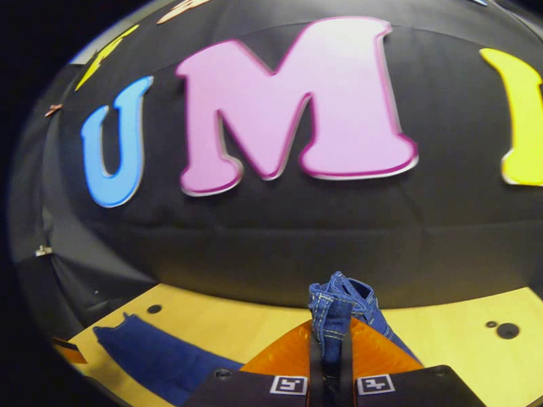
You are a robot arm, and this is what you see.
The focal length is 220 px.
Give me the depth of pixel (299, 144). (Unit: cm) 26.5
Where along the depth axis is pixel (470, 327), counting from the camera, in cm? 17.4
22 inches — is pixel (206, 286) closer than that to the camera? Yes
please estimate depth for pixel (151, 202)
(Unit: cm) 40.5
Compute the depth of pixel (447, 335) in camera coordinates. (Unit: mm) 184
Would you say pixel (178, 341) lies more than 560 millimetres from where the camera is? No
